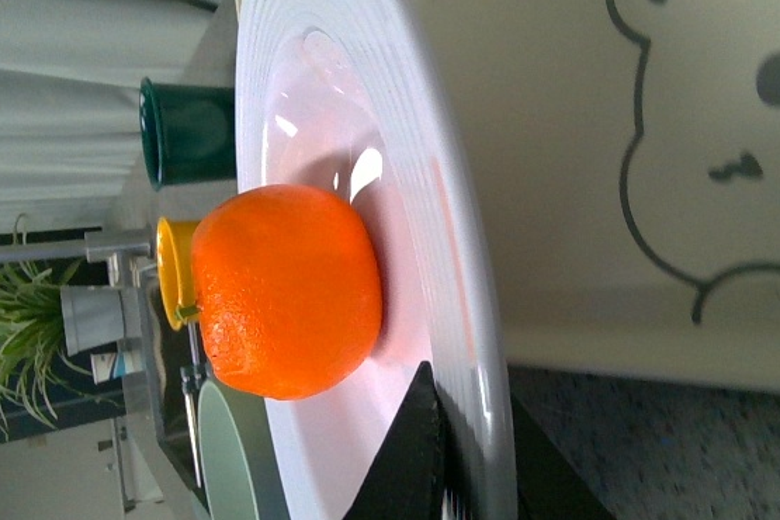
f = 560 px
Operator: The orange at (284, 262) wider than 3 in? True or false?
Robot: False
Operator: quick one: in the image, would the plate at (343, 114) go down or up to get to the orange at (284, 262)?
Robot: down
